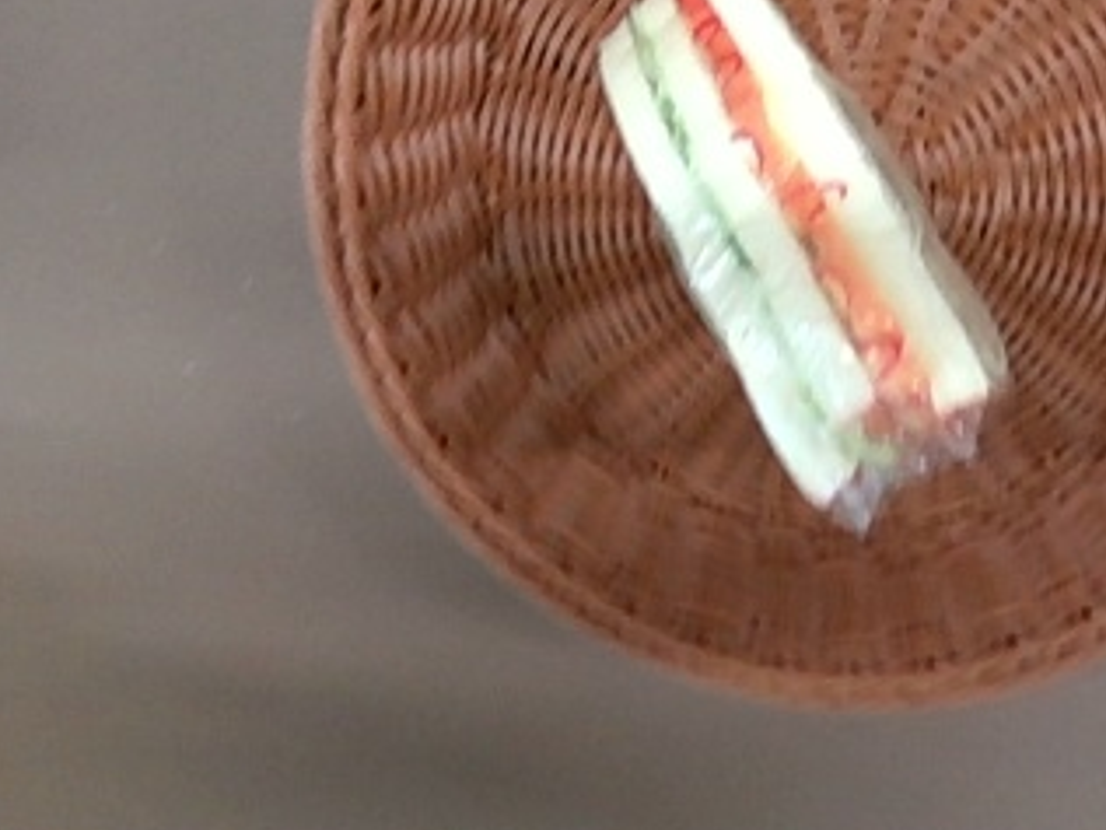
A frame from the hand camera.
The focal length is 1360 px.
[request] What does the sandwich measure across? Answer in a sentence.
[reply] The physical width of the sandwich comes out to 2.2 in.
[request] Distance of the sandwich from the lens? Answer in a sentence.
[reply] The camera's distance to the sandwich comes out to 12.2 in.
